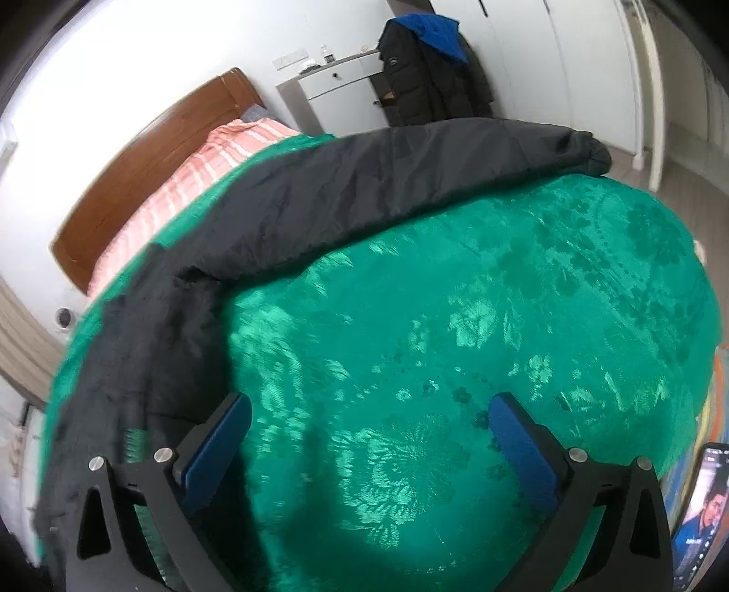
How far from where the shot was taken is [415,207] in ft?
0.577

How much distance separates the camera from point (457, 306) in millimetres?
139

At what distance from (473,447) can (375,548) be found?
2.35 inches

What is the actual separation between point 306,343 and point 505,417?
0.385ft

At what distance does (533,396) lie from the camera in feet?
0.331

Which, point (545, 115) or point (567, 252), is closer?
point (567, 252)

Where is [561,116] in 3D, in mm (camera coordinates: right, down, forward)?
(1197, -1219, 1081)

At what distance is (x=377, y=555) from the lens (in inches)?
3.30

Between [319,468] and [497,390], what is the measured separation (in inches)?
3.51

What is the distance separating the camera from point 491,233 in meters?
0.150

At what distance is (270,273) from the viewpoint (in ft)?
0.710

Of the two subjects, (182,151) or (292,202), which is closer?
(292,202)

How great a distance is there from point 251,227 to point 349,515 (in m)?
0.223

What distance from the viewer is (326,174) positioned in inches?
8.65

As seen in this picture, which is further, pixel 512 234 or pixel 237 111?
pixel 237 111

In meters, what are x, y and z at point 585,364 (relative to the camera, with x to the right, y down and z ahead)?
(0.097, 0.022, 0.096)

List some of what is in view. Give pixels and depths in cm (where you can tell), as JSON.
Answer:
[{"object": "phone screen", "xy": [702, 509]}, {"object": "dark coat", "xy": [428, 77], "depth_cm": 110.1}, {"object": "white cabinet", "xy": [337, 91], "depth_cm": 129.9}, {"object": "jacket", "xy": [364, 181], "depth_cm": 19.8}]

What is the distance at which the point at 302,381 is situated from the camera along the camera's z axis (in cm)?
15.1
